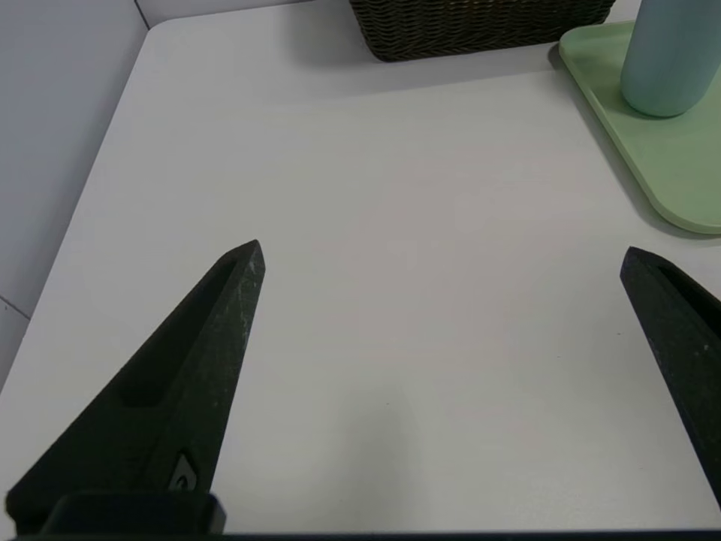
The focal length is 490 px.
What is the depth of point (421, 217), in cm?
34.9
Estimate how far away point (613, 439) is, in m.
0.246
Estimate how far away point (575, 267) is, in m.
0.312
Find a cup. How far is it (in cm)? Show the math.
Position in the image: (679, 52)
Edge pixels: (630, 36), (720, 64)
Apparent size = sqrt((720 - 630)^2 + (64 - 36)^2) = 94 px
Actual size: about 6.7 cm
Depth = focal length * actual size / apparent size = 490 * 6.7 / 94 = 34.9 cm
